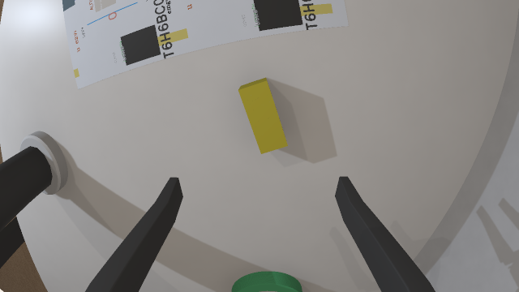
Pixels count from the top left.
**Question:** What left-right shift would put the TCP in line with the block, in millimetres?
**Answer:** 4mm right

**Question:** Need to align with the spot at (x=447, y=68): what's my horizontal and vertical correction, in millimetres?
**Answer:** 216mm right / 34mm up

**Question:** What lateral offset do the fingertips have to make up to be aligned with the spot at (x=347, y=74), in millimetres?
**Answer:** 87mm right

**Question:** Where does the spot at (x=124, y=152) sit laterally compared with the fingertips, in millimetres?
**Answer:** 153mm left

**Question:** remaining gripper advance to the block, in millimetres?
**Answer:** 111mm

**Question:** In gripper-forward terms, how far away is the spot at (x=347, y=74) from the tips, in millimetres?
**Answer:** 146mm

**Question:** How far does the spot at (x=447, y=68) lie from the point of view of this shot, in millimetres?
**Answer:** 217mm

**Question:** How far forward of the tool tip is the spot at (x=124, y=152), along the tool axis, in millimetres?
**Answer:** 132mm

